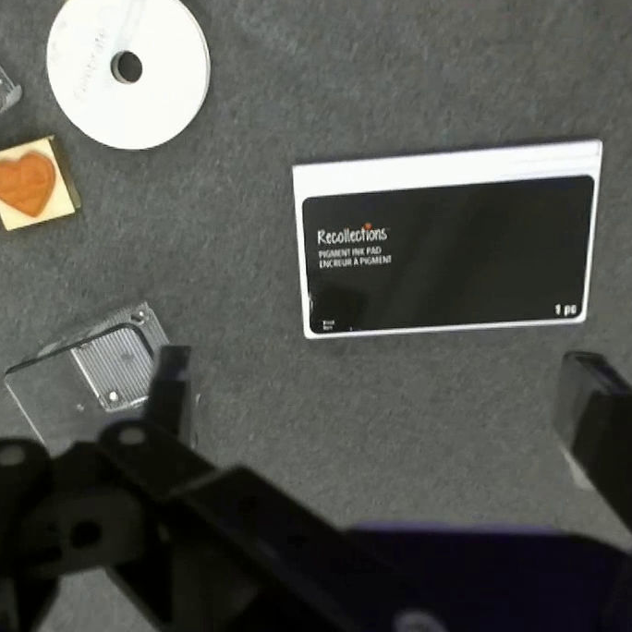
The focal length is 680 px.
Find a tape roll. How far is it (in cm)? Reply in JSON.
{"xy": [128, 48], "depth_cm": 41.4}
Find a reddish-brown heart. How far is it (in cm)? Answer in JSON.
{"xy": [21, 180], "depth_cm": 44.7}
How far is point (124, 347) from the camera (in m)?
0.515
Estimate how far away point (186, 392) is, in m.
0.133
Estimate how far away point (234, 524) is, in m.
0.087
